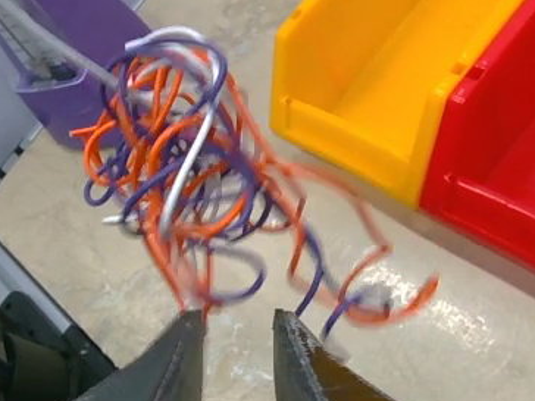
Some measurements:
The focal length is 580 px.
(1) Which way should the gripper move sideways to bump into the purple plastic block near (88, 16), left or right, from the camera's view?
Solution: left
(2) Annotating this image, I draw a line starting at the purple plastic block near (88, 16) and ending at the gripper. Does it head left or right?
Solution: right
